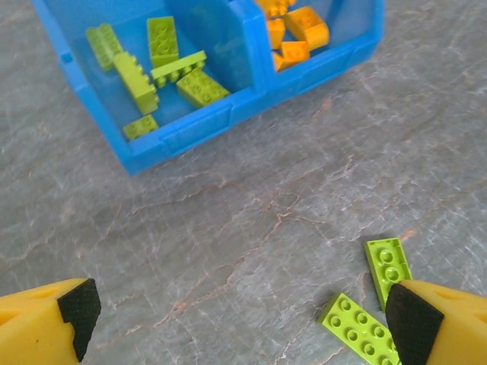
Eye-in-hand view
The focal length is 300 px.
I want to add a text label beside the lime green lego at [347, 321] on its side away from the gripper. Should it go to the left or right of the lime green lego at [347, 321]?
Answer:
right
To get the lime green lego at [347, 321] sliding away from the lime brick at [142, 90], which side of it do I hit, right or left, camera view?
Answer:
left
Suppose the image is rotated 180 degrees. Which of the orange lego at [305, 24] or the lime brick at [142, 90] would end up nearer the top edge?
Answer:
the lime brick
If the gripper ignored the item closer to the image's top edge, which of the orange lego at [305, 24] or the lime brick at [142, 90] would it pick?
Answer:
the lime brick
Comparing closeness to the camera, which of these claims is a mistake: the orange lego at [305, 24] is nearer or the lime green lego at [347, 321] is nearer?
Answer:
the orange lego is nearer
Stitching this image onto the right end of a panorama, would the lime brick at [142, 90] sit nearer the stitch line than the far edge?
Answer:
yes
